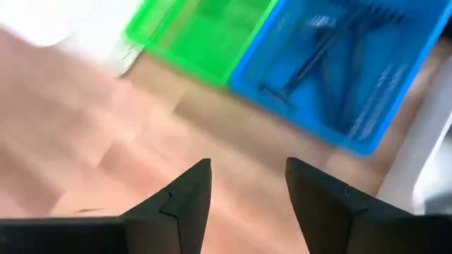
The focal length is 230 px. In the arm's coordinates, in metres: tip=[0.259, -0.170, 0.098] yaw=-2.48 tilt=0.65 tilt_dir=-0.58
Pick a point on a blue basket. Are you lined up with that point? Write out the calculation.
Blue basket: pixel (293, 112)
Spot straight below the gripper: (269, 175)
Gap right in the picture ≈ 0.022 m
Gap up in the picture ≈ 0.046 m
Picture right, in the arm's axes = (cos(yaw), sin(yaw)) = (cos(-2.48), sin(-2.48)) = (-0.789, -0.614)
Picture up, in the arm's axes = (-sin(yaw), cos(yaw)) = (0.614, -0.789)
Move = gap right × picture right + gap up × picture up = 0.022 × (-0.789, -0.614) + 0.046 × (0.614, -0.789) = (0.011, -0.050) m
Target = tip + move = (0.259, -0.170) + (0.011, -0.050) = (0.270, -0.220) m
Length of the move = √(0.011² + (-0.050)²) = 0.051 m
Lined up (within 0.02 m)? 0.051 ≥ 0.02, so no
